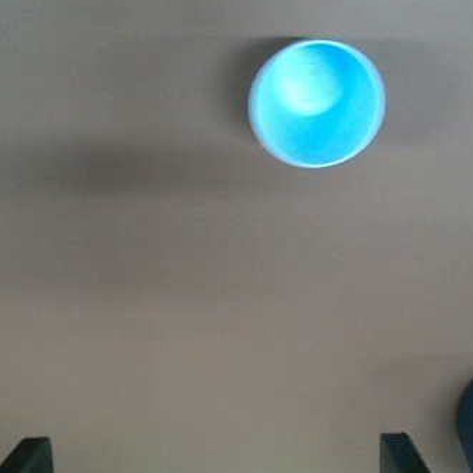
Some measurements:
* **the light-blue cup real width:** 8.9 centimetres
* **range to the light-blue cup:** 40.6 centimetres
